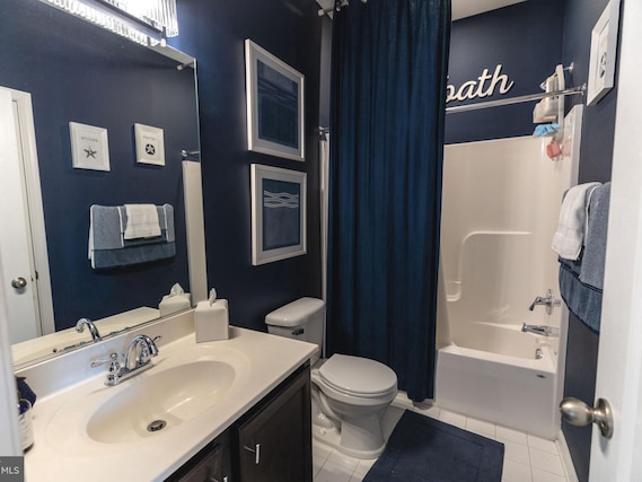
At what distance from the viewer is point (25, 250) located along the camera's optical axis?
0.87m

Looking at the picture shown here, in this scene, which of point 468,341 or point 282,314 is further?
point 468,341

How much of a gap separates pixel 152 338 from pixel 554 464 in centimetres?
209

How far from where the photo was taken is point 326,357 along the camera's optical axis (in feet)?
7.54

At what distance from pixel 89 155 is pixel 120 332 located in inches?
24.0

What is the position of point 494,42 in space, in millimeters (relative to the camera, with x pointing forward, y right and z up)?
(2574, 1361, 1563)

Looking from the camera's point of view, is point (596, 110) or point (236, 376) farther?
point (596, 110)

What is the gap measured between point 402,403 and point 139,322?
1.80 metres

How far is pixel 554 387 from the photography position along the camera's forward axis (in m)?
1.85

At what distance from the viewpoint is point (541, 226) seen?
248 centimetres

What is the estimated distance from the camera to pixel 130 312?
1.14m

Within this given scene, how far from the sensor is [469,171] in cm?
266

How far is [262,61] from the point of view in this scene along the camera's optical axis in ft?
5.56

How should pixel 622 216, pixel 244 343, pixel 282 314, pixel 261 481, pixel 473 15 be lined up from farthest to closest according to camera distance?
pixel 473 15 → pixel 282 314 → pixel 244 343 → pixel 261 481 → pixel 622 216

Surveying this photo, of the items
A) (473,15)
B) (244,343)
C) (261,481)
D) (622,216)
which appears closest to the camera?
(622,216)

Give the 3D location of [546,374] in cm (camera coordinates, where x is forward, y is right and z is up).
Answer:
(186, 127, -75)

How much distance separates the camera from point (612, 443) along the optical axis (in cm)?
53

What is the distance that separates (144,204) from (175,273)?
11.9 inches

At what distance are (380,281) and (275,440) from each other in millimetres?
1243

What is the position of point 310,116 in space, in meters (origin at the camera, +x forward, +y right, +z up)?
(2.22, -0.08, 0.87)

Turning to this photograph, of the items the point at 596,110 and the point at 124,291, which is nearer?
the point at 124,291

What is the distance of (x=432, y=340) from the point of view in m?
2.07

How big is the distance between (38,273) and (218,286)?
0.72 meters
